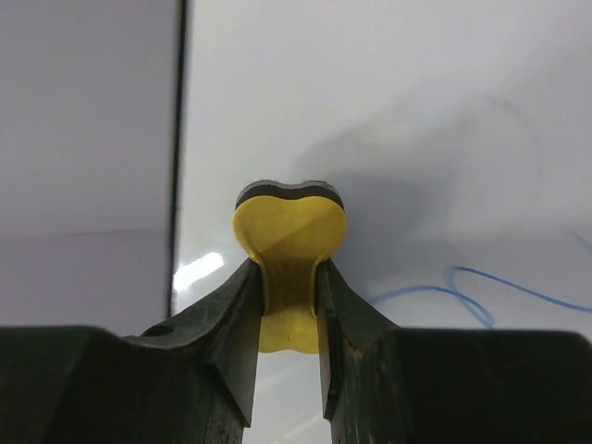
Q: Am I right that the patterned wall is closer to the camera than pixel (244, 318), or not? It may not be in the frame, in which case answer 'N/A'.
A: N/A
Q: So how far away from us is the small yellow eraser in this picture in centimetres? Round it. It may not be in the frame, in which case answer 'N/A'.
A: 13cm
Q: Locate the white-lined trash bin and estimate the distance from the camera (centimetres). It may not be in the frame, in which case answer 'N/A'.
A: N/A
